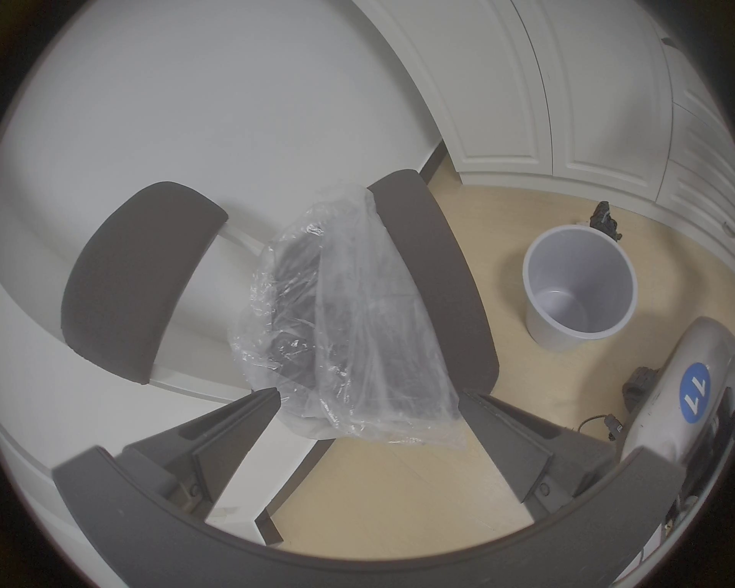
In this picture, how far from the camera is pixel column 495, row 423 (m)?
About 0.062 m
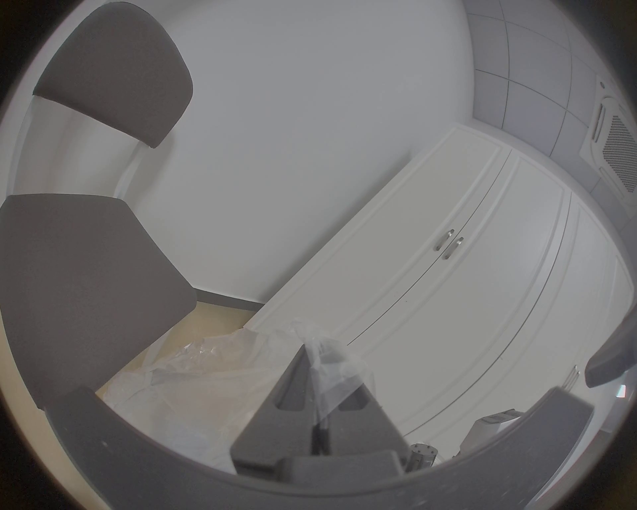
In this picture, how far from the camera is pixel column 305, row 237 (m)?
About 0.992 m
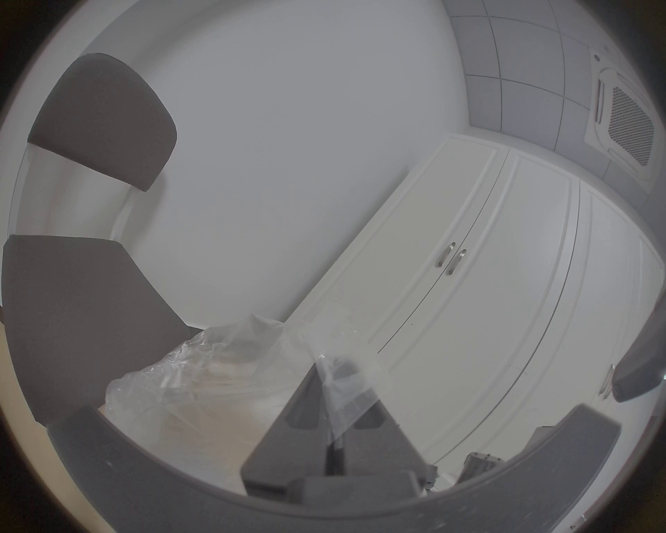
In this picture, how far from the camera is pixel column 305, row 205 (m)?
About 0.787 m
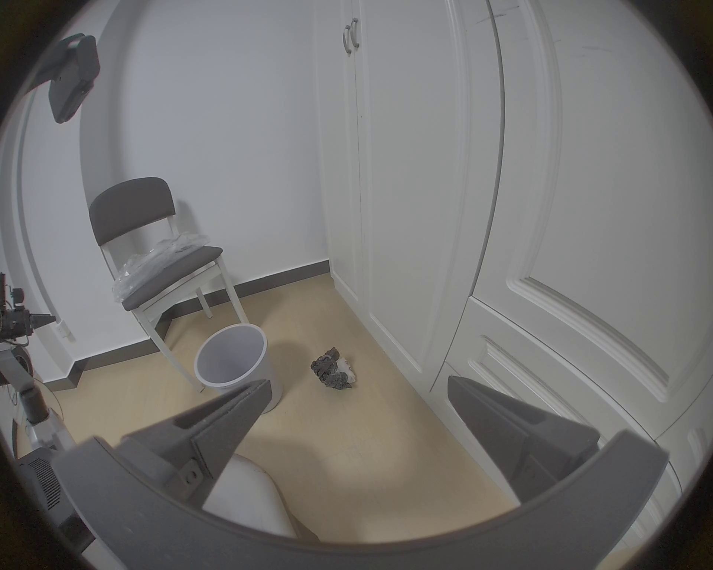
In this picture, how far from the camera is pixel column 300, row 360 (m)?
About 0.728 m
